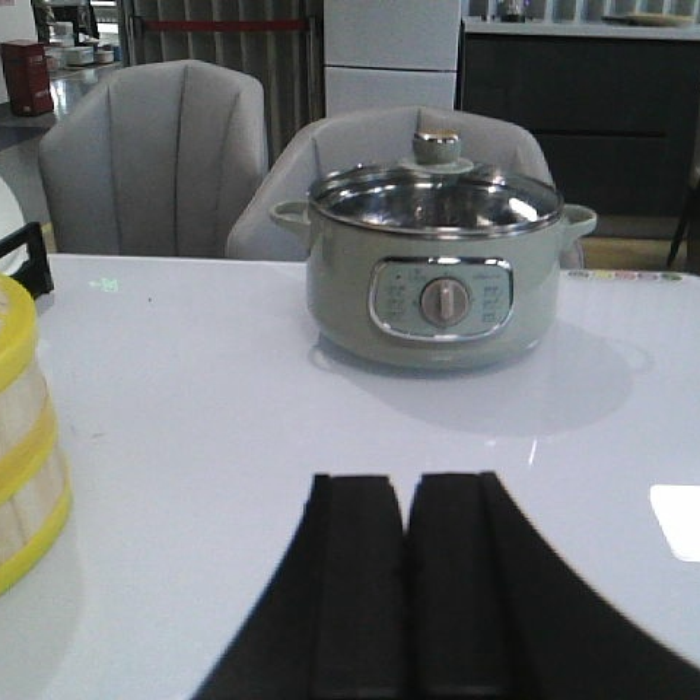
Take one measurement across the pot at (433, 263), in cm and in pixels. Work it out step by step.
Actual span ≈ 18.0 cm
Edge pixels: (431, 166), (441, 367)
Apparent span = sqrt((441 - 431)^2 + (367 - 166)^2) = 201 px
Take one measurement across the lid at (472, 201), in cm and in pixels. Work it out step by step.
Actual span ≈ 22.8 cm
Edge pixels: (311, 201), (562, 201)
Apparent span = 562 - 311 = 251 px
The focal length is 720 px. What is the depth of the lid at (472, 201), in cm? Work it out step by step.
Depth = focal length * actual span / apparent span = 720 * 22.8 / 251 = 65.4 cm
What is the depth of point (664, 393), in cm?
63.1
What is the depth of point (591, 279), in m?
0.87
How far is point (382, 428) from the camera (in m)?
0.56
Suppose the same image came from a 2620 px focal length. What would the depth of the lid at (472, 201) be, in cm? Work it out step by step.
Depth = focal length * actual span / apparent span = 2620 * 22.8 / 251 = 238.0 cm
